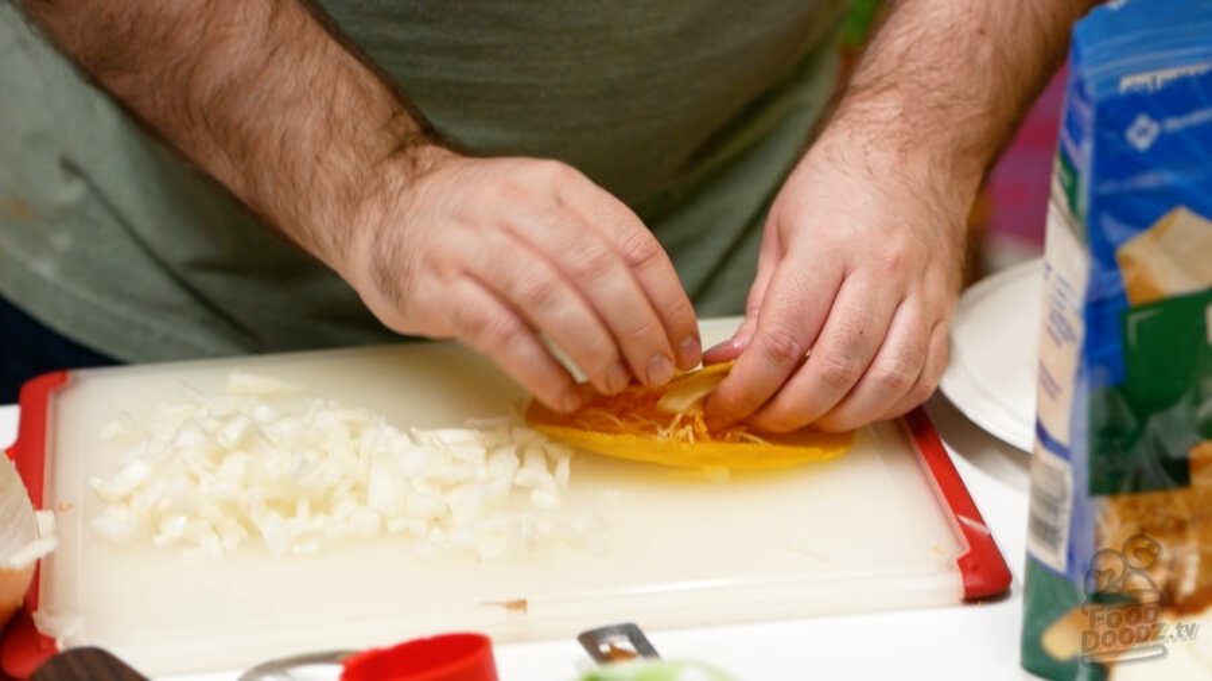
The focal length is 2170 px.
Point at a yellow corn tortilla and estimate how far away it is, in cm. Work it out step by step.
Pixel: (691, 435)
Endpoints: (527, 411), (847, 448)
Span in pixels = √((847 - 527)² + (448 - 411)²) = 322 px
True span ≈ 14.0 cm
Depth = focal length × true span / span in pixels = 2170 × 14.0 / 322 = 94.3 cm
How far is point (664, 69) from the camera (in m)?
1.136
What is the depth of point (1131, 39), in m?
0.699
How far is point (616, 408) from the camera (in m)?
0.957
